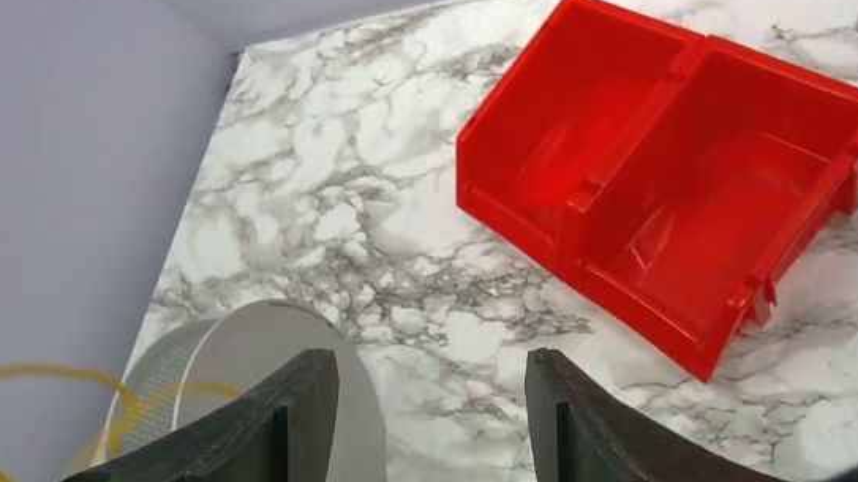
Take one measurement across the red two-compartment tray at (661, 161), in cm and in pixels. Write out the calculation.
Real size ≈ 18.2 cm
Edge pixels: (574, 287), (746, 48)
Size in pixels = √((746 - 574)² + (287 - 48)²) = 294 px
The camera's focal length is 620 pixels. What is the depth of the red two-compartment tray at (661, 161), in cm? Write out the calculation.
Distance = focal length × real size / size in pixels = 620 × 18.2 / 294 = 38.4 cm
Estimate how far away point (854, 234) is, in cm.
38.5
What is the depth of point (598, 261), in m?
0.436
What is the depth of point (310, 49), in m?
0.749
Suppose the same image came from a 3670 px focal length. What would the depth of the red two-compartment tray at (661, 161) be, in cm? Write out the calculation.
Distance = focal length × real size / size in pixels = 3670 × 18.2 / 294 = 227.2 cm
